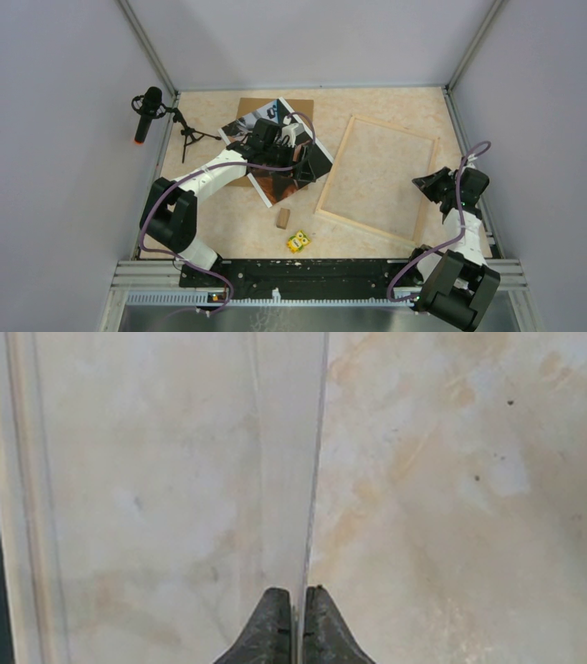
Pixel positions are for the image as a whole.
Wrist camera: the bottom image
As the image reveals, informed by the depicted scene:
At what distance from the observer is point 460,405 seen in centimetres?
20.5

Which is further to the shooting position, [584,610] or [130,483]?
[130,483]

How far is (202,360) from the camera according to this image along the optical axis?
28.1 cm

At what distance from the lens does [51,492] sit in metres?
0.373

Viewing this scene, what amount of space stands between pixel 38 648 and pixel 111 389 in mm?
158

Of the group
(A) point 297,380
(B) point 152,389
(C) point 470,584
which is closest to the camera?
(C) point 470,584

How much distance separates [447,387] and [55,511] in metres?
0.239

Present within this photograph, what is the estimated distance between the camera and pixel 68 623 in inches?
14.75

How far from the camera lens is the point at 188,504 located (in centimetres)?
29.5

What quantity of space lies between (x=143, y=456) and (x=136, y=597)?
0.065 metres

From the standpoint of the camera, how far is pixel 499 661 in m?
0.203

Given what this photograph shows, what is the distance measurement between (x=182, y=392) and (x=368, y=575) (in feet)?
0.370

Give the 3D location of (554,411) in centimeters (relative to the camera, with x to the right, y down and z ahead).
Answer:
(6.9, -2.3, 18.6)

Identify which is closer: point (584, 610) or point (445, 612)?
point (584, 610)

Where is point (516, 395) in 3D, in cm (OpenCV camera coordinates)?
(6.1, -2.8, 19.3)

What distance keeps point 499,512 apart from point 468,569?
0.020m

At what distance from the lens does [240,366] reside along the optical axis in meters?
0.267

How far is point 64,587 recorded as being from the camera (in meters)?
0.373

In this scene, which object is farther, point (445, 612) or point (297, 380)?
point (297, 380)

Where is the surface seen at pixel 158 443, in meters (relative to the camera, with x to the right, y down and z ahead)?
(-0.057, -0.023, 0.306)

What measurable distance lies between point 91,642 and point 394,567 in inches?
7.70

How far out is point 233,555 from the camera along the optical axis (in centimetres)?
27.9

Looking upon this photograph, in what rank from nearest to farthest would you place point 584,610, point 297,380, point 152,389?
point 584,610, point 297,380, point 152,389
